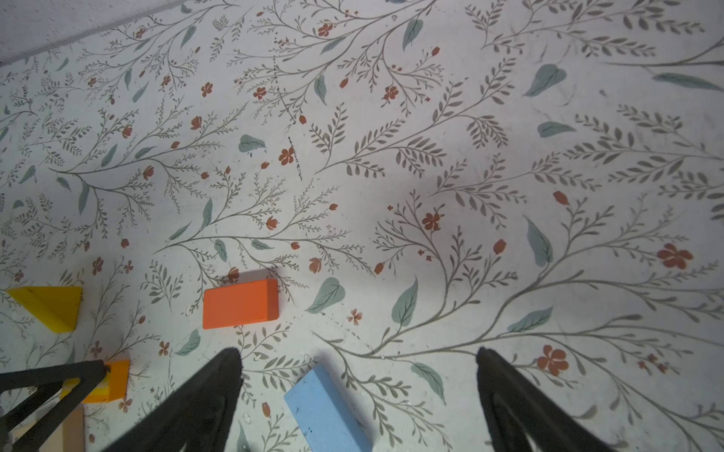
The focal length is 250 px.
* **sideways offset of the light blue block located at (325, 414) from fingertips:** left 2.1 centimeters
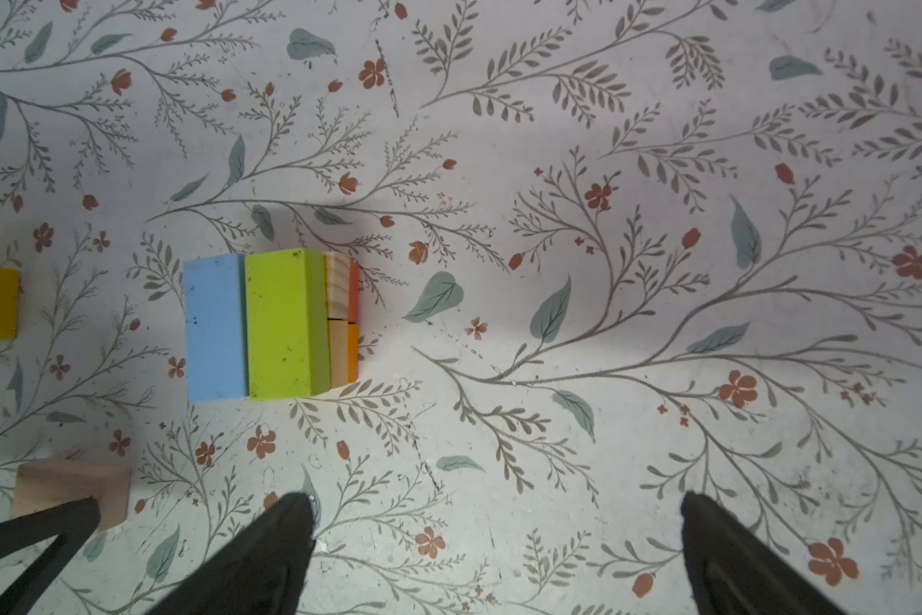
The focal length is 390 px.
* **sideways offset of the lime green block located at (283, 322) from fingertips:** left 9.0 centimeters
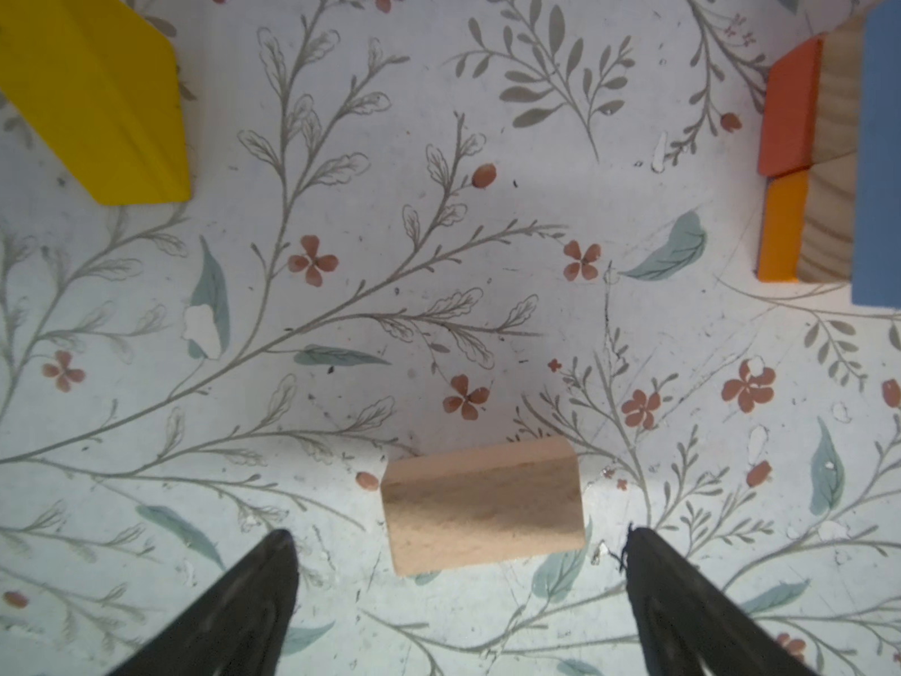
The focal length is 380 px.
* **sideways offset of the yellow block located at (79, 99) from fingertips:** left 9.2 centimeters
